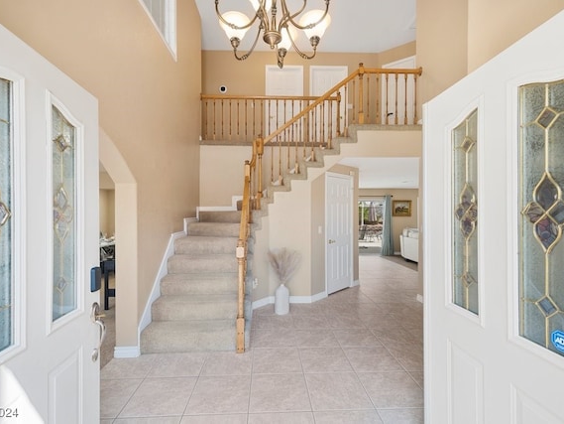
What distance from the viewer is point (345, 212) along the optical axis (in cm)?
543

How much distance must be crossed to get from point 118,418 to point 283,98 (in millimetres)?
5031

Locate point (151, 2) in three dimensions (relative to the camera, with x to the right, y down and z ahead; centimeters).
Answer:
(-148, -237, 319)

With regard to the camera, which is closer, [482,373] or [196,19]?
[482,373]

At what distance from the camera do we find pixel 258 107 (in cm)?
629

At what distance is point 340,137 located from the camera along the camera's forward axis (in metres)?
4.37

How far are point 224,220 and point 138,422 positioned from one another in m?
3.12

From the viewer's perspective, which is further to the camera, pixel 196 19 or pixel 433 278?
pixel 196 19

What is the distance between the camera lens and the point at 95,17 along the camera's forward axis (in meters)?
2.05

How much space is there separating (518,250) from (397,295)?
436cm

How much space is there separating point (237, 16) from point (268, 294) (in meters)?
3.62

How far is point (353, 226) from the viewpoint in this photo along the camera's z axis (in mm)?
5616

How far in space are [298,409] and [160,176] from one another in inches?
107

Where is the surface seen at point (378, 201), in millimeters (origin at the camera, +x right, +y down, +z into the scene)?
(3673, -418, 10892)

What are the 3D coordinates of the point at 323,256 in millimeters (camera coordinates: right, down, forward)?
(717, 773, 4916)

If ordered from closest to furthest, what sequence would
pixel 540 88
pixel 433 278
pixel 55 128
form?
pixel 540 88 → pixel 55 128 → pixel 433 278

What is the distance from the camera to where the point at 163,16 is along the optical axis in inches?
141

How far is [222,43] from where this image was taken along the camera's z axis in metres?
6.09

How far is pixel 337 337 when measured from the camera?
10.9ft

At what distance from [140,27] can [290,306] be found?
3951 millimetres

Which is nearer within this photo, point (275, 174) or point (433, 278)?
point (433, 278)

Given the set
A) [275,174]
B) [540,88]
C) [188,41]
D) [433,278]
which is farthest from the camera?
[275,174]

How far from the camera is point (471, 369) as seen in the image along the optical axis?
1296 mm
